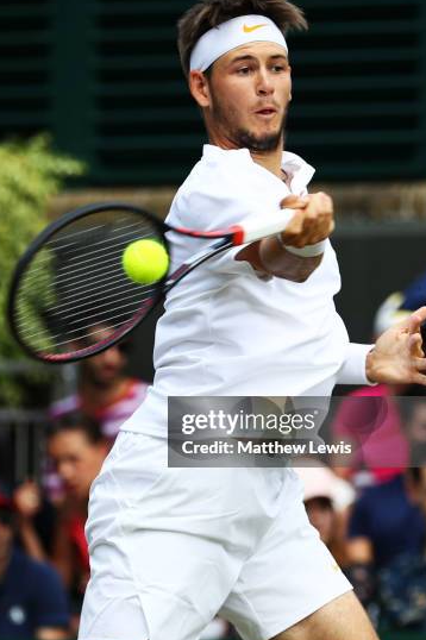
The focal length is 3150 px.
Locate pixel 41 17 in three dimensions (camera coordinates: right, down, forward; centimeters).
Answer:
(-95, -167, 1737)

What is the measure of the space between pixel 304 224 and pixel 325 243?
0.35 metres

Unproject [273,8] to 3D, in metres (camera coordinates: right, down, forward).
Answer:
(0.16, -0.81, 8.19)

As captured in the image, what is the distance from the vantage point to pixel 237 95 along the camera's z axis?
25.6 ft

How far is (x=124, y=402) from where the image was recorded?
13127mm

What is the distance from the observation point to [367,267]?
1472 cm

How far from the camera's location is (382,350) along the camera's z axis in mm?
7874

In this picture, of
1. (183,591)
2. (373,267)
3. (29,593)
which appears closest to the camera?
(183,591)

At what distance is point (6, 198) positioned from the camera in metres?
15.0

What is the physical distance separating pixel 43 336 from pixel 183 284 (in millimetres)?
462

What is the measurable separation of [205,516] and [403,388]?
5142 millimetres

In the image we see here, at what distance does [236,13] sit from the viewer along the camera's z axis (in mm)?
8029

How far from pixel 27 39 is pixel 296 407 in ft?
32.4

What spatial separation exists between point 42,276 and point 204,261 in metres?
1.49

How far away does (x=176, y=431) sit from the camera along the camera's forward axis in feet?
24.9

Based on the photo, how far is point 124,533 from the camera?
7479mm

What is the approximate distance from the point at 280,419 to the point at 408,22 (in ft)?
30.5

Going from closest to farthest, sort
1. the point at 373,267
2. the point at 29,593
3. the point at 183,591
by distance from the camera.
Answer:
the point at 183,591, the point at 29,593, the point at 373,267

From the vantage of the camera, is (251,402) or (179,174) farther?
(179,174)

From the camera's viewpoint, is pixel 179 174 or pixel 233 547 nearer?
pixel 233 547

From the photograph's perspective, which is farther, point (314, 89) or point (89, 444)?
point (314, 89)

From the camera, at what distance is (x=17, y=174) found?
598 inches

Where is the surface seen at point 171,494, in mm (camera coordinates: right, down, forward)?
(-98, 414, 7490)
